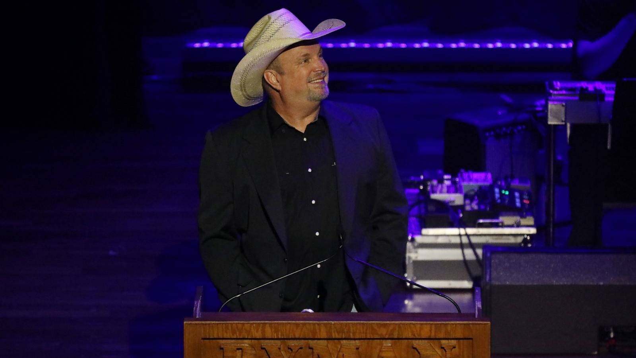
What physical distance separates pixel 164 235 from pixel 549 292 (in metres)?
5.16

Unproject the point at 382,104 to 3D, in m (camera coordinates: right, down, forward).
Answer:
(0.85, -0.97, 23.87)

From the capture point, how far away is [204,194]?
575 centimetres

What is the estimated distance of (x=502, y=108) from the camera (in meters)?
13.7

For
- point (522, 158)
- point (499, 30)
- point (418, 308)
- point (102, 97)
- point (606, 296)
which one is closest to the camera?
point (606, 296)

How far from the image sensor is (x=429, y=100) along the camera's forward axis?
24469 mm

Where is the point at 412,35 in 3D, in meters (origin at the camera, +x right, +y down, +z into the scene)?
(1.57, -2.38, 30.27)

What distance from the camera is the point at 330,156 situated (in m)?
5.79

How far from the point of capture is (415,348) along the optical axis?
13.1 feet

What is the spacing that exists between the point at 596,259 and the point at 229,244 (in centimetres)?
304

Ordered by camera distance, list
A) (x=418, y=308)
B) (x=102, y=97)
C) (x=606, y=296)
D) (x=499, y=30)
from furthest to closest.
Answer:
(x=499, y=30), (x=102, y=97), (x=418, y=308), (x=606, y=296)

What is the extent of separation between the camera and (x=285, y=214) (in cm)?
571

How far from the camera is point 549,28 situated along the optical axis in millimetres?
29984

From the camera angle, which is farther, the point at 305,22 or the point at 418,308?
the point at 305,22

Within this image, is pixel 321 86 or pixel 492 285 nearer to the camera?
pixel 321 86

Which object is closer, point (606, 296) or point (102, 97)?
point (606, 296)

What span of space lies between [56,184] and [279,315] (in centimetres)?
1241

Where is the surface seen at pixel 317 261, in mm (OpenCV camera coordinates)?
(-2, 261, 5773)

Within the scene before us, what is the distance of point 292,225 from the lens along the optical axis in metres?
5.72

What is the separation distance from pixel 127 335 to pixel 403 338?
5610mm

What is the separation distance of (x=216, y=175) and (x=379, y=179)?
1.87 ft

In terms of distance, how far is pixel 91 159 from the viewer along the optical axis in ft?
60.3

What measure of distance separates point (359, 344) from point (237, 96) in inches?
88.5
